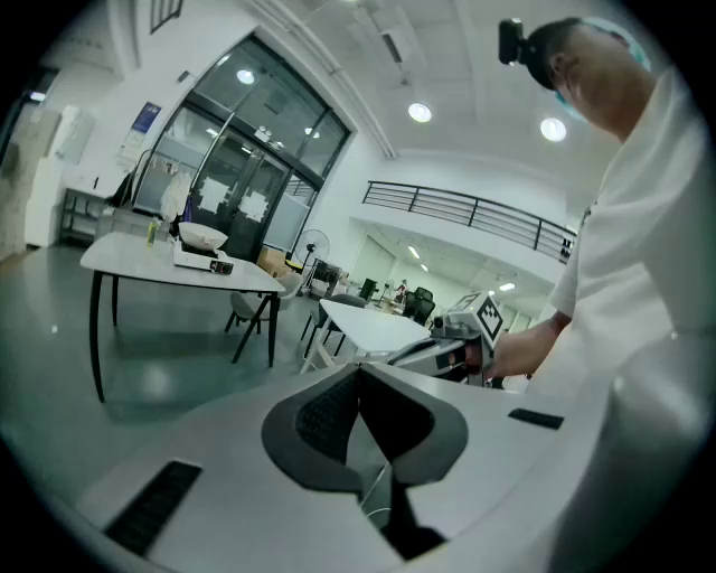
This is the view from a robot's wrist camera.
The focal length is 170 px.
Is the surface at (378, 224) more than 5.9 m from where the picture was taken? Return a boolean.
false
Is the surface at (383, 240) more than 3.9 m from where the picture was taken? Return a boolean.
true
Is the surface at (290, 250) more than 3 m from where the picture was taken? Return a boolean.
true
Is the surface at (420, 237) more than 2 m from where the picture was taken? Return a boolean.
true
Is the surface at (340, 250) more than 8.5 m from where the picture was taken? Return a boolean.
false
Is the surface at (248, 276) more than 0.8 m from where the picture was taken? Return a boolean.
true
